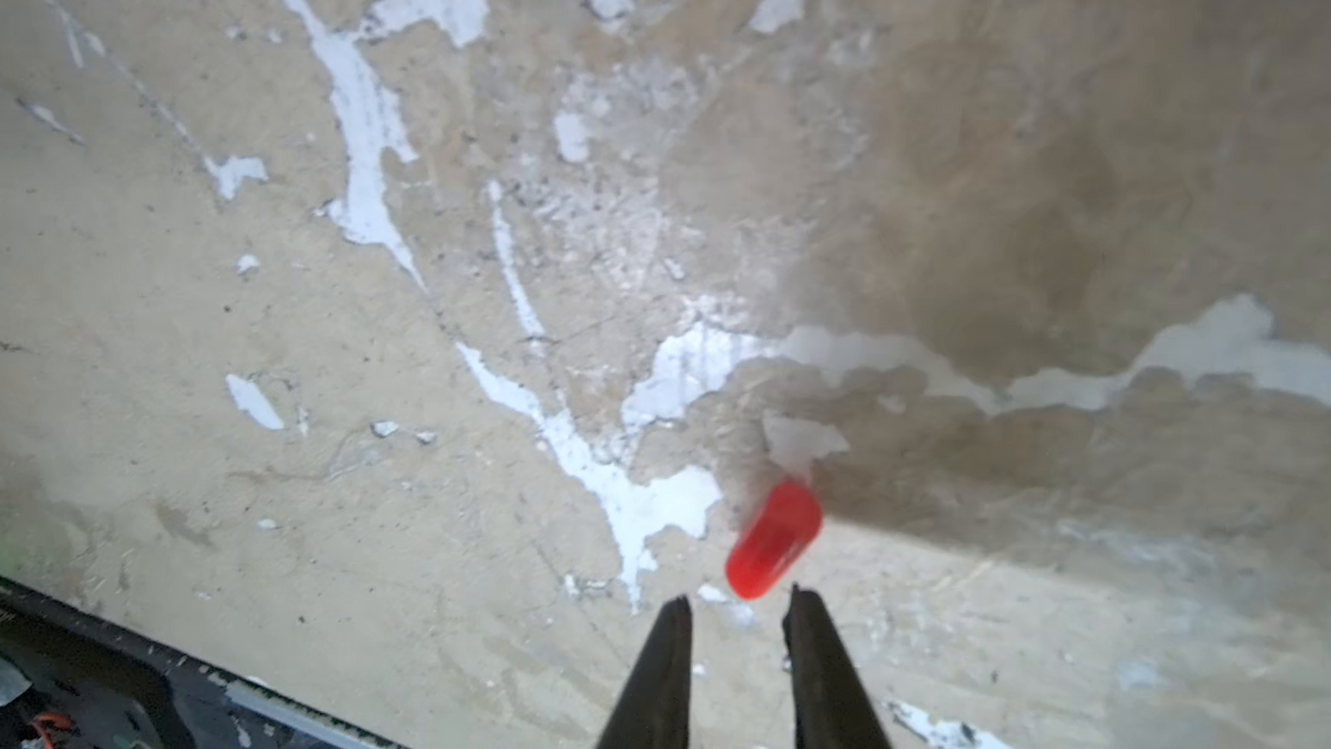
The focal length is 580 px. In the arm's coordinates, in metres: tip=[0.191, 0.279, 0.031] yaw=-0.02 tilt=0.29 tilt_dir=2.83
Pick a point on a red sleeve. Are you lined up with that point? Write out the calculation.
Red sleeve: at (774, 542)
Where the gripper would land: (764, 557)
Error right in the picture ~ 0.002 m
Error up in the picture ~ 0.003 m
Picture right, in the arm's axes = (cos(yaw), sin(yaw)) = (cos(-0.02), sin(-0.02)) = (1.000, -0.020)
Picture up, in the arm's axes = (-sin(yaw), cos(yaw)) = (0.020, 1.000)
Move = error right * picture right + error up * picture up = 0.002 * (1.000, -0.020) + 0.003 * (0.020, 1.000) = (0.002, 0.003) m
New position = tip + move = (0.191, 0.279) + (0.002, 0.003) = (0.193, 0.282) m
Distance to move = sqrt(0.002**2 + 0.003**2) = 0.004 m
Lined up (within 0.02 m)? 0.004 < 0.02, so yes
